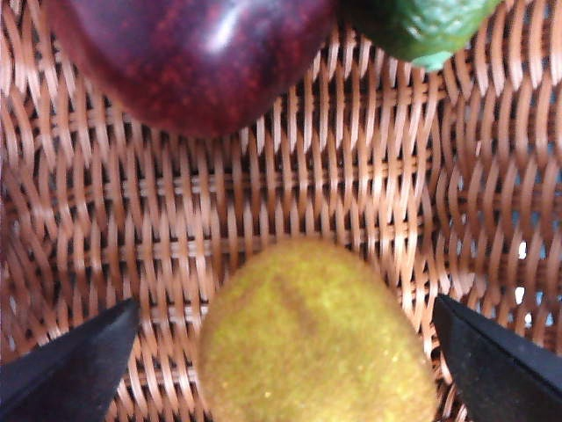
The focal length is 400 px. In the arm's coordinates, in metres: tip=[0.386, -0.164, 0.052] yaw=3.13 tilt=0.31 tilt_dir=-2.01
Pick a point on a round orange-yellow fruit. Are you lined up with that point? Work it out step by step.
Round orange-yellow fruit: pixel (316, 338)
Where the gripper would land: (290, 307)
Gap right in the image ~ 0.002 m
Gap up in the image ~ 0.003 m
Image right, in the arm's axes = (cos(yaw), sin(yaw)) = (cos(3.13), sin(3.13)) = (-1.000, 0.012)
Image up, in the arm's axes = (-sin(yaw), cos(yaw)) = (-0.012, -1.000)
Move = gap right * image right + gap up * image up = 0.002 * (-1.000, 0.012) + 0.003 * (-0.012, -1.000) = (-0.002, -0.003) m
New position = tip + move = (0.386, -0.164) + (-0.002, -0.003) = (0.384, -0.167) m
Distance to move = sqrt((-0.002)**2 + (-0.003)**2) = 0.004 m
Lined up (within 0.02 m)? 0.004 < 0.02, so yes
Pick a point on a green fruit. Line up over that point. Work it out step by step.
Green fruit: pixel (421, 25)
Where the gripper would land: (290, 307)
Gap right in the image ~ 0.028 m
Gap up in the image ~ 0.074 m
Image right, in the arm's axes = (cos(yaw), sin(yaw)) = (cos(3.13), sin(3.13)) = (-1.000, 0.012)
Image up, in the arm's axes = (-sin(yaw), cos(yaw)) = (-0.012, -1.000)
Move = gap right * image right + gap up * image up = 0.028 * (-1.000, 0.012) + 0.074 * (-0.012, -1.000) = (-0.029, -0.074) m
New position = tip + move = (0.386, -0.164) + (-0.029, -0.074) = (0.357, -0.238) m
Distance to move = sqrt((-0.029)**2 + (-0.074)**2) = 0.079 m
Lined up already (within 0.02 m)? 0.079 >= 0.02, so no
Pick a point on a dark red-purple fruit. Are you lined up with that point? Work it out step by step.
Dark red-purple fruit: pixel (189, 58)
Where the gripper would land: (290, 307)
Gap right in the image ~ -0.024 m
Gap up in the image ~ 0.063 m
Image right, in the arm's axes = (cos(yaw), sin(yaw)) = (cos(3.13), sin(3.13)) = (-1.000, 0.012)
Image up, in the arm's axes = (-sin(yaw), cos(yaw)) = (-0.012, -1.000)
Move = gap right * image right + gap up * image up = -0.024 * (-1.000, 0.012) + 0.063 * (-0.012, -1.000) = (0.023, -0.063) m
New position = tip + move = (0.386, -0.164) + (0.023, -0.063) = (0.409, -0.227) m
Distance to move = sqrt(0.023**2 + (-0.063)**2) = 0.067 m
Lined up (within 0.02 m)? 0.067 >= 0.02, so no
